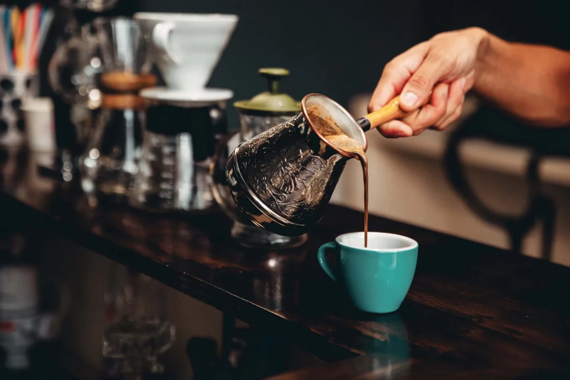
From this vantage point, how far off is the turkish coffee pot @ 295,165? 81.9cm
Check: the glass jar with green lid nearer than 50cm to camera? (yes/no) no
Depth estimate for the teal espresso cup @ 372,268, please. 80.5cm
